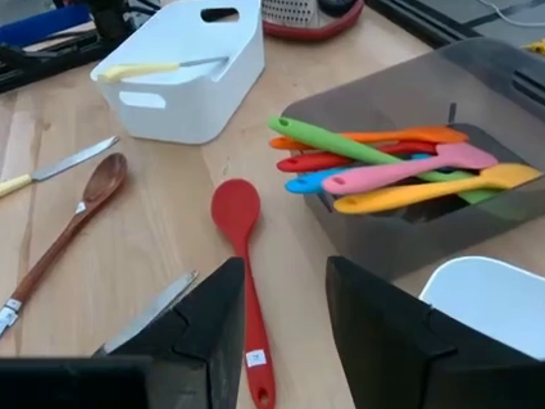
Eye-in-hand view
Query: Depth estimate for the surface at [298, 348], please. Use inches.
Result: 11.1 in
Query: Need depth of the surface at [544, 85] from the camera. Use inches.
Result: 12.7 in
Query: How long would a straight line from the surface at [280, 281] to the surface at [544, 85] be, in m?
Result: 0.247 m
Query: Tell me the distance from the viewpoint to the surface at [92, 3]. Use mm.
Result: 608 mm
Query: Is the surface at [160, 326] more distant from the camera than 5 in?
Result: no
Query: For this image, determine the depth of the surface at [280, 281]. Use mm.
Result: 320 mm
